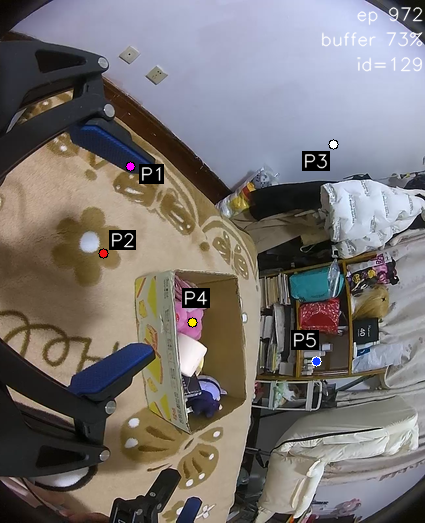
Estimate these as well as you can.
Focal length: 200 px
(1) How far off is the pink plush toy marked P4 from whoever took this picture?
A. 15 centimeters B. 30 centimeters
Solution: B.
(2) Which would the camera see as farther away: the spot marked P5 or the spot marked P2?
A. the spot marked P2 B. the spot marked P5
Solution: B.
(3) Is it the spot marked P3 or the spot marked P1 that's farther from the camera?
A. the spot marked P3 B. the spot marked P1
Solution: A.
